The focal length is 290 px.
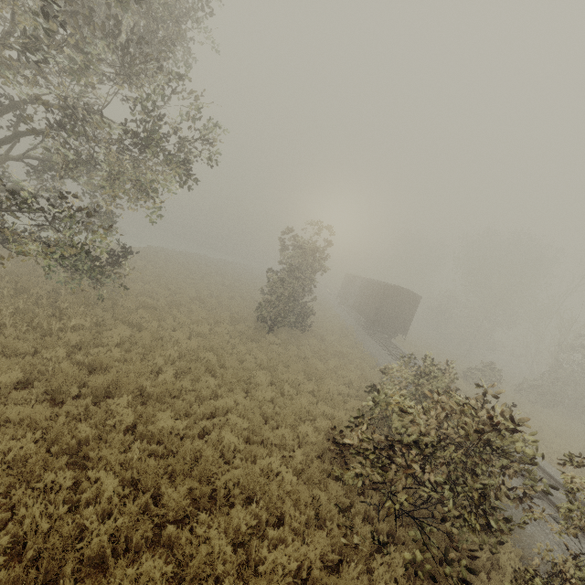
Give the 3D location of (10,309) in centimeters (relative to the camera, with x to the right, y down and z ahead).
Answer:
(-894, 54, 927)

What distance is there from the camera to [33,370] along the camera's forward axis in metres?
7.46

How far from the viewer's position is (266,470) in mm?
6184

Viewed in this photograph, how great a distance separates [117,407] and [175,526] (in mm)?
3300

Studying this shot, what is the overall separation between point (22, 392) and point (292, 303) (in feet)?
42.8

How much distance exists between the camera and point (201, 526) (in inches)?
198

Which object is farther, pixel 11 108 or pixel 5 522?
pixel 11 108

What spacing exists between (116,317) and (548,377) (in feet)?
99.6

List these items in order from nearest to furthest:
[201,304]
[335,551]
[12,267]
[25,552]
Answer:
1. [25,552]
2. [335,551]
3. [12,267]
4. [201,304]

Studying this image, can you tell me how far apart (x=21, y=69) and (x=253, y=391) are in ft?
32.3

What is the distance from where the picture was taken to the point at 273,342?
1581 centimetres

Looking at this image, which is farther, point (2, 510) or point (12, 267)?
point (12, 267)

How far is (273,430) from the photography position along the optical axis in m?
8.11

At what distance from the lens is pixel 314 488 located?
6.78 meters

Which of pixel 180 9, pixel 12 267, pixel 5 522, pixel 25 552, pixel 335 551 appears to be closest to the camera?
pixel 25 552

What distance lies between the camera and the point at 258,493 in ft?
19.2

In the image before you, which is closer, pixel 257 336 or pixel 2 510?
pixel 2 510

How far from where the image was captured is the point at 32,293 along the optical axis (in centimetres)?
1174

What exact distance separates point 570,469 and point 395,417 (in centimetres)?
1252
